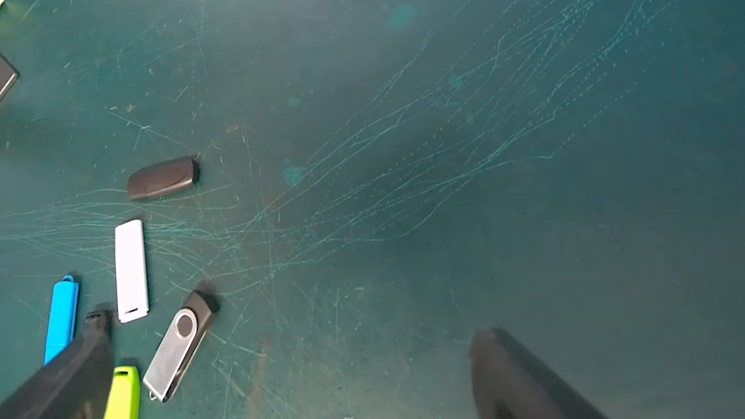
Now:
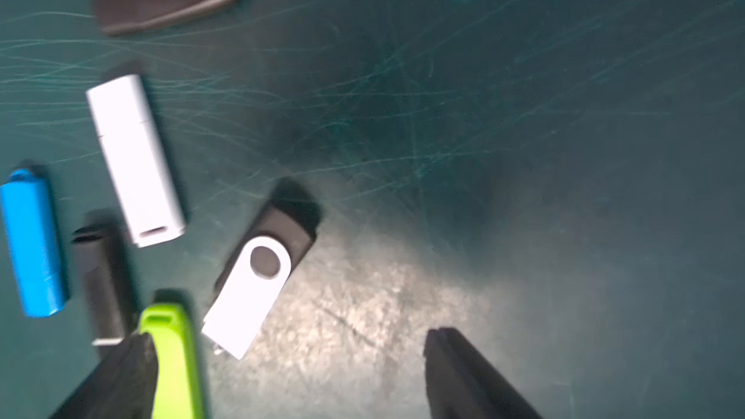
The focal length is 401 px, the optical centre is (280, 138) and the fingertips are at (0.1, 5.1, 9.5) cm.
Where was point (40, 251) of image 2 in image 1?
[64, 327]
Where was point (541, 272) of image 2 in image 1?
[331, 338]
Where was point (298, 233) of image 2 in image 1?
[205, 309]
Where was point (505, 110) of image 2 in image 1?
[312, 238]
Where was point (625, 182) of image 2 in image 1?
[367, 279]
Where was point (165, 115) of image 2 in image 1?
[151, 243]
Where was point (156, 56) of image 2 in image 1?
[153, 211]
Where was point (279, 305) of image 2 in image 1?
[191, 362]
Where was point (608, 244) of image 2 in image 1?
[362, 318]
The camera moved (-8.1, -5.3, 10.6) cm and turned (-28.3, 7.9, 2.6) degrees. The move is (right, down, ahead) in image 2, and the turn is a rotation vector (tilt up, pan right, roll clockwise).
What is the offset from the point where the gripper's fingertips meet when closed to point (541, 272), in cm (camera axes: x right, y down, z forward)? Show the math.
Same point in image 1: (331, 338)
Lens distortion: small
Without the rotation = (331, 338) rotated by (28.3, -7.9, -2.6) degrees = (276, 124)
Disparity in x = 276 − 541 = -265 px
Pixels from centre = 276 − 280 = -4 px
Depth = (focal length × move right − pixels from centre × move ahead) / disparity = (401 × (-8.1) − (-4) × 10.6) / (-265) = (-3248.1 − (-42.4)) / (-265) = -3205.7 / (-265) = 12.1 cm
Right of the camera ≈ 7.9 cm
Down from the camera ≈ 3.8 cm
From the fingertips = (right, down, depth) − fingertips = (7.9, 3.8, 12.1) − (0.1, 5.1, 9.5) = (7.8, -1.3, 2.6) cm
Between the fingers? no
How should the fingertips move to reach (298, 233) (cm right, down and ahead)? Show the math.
Same point in image 1: (205, 309)
Lens distortion: small
Without the rotation = (205, 309) rotated by (28.3, -7.9, -2.6) degrees = (157, 108)
Disparity in x = 157 − 298 = -141 px
Pixels from centre = 157 − 280 = -123 px
Depth = (focal length × move right − pixels from centre × move ahead) / disparity = (401 × (-8.1) − (-123) × 10.6) / (-141) = (-3248.1 − (-1303.8)) / (-141) = -1944.3 / (-141) = 13.8 cm
Right of the camera ≈ 0.6 cm
Down from the camera ≈ 3.1 cm
From the fingertips = (right, down, depth) − fingertips = (0.6, 3.1, 13.8) − (0.1, 5.1, 9.5) = (0.5, -2.0, 4.3) cm
Between the fingers? no
